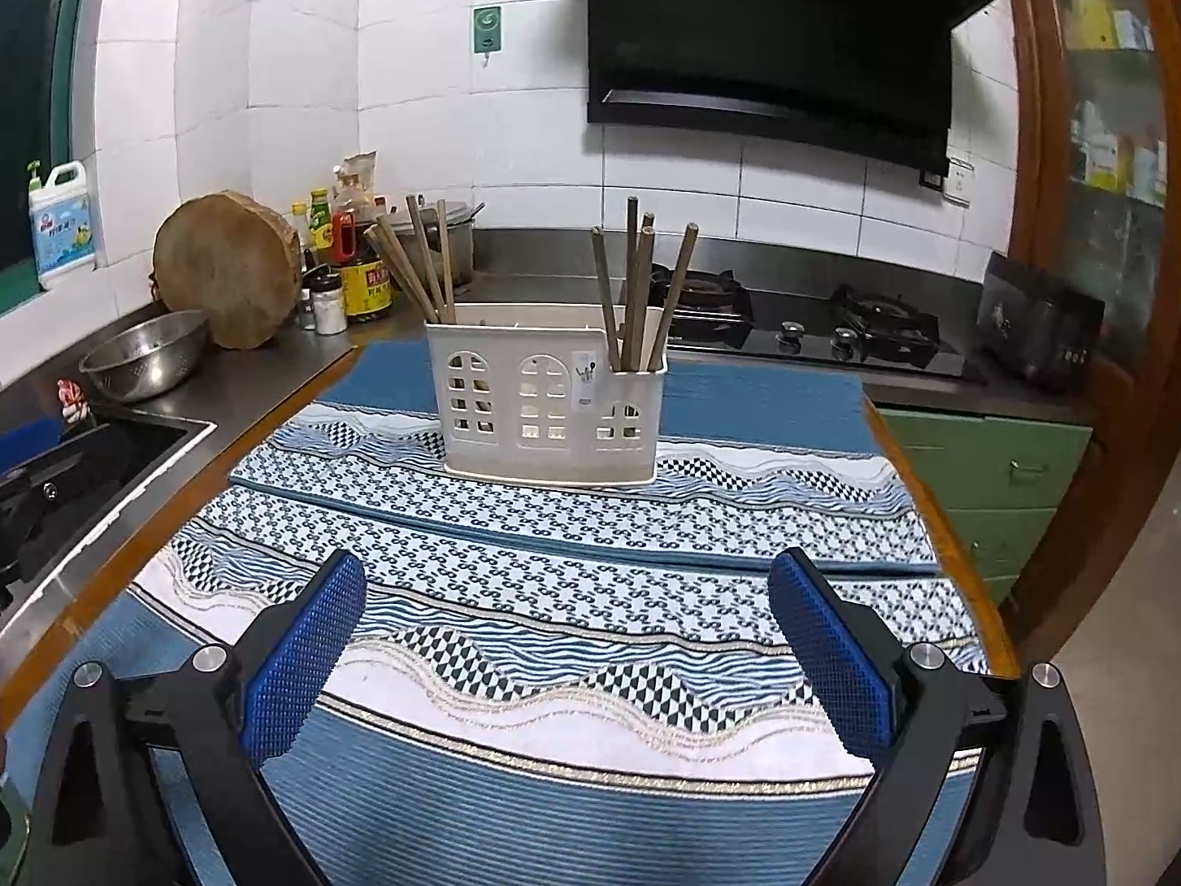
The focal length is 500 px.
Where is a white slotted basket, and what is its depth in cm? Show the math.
Pixel: (535, 405)
Endpoints: (436, 395), (662, 395)
Size in pixels = 662 − 436 = 226 px
Real size ≈ 18.7 cm
Depth = focal length × real size / size in pixels = 500 × 18.7 / 226 = 41.4 cm
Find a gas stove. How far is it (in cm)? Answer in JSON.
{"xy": [761, 320], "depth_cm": 93.2}
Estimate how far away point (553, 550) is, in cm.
36.7
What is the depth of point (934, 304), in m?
1.041
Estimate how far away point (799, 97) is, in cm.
86.1
